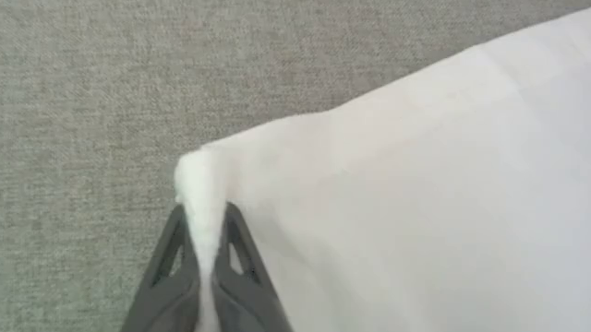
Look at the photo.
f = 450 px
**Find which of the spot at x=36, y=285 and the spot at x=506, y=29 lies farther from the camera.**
The spot at x=506, y=29 is farther.

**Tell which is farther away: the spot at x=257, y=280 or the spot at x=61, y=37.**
The spot at x=61, y=37, it's more distant.

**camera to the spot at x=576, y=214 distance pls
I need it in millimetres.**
Close to 135 millimeters.

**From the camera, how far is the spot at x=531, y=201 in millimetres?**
The camera is 134 millimeters from the spot at x=531, y=201.

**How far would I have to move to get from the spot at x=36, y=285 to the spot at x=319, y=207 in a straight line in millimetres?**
It comes to 74 millimeters.

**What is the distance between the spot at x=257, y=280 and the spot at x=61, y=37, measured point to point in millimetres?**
101 millimeters

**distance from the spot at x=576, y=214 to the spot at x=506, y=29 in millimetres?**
About 70 millimeters, straight-line.

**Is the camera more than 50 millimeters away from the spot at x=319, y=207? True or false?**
True.

